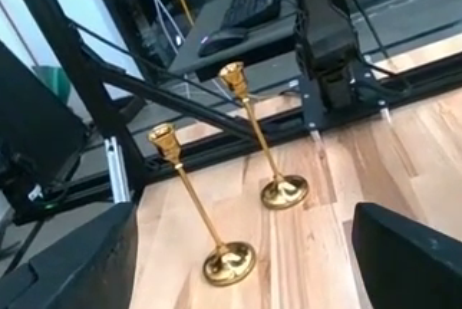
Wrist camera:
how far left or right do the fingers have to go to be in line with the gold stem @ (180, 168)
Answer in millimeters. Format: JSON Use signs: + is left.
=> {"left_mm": 43}
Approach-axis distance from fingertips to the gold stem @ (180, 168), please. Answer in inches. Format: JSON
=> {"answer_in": 14.0}
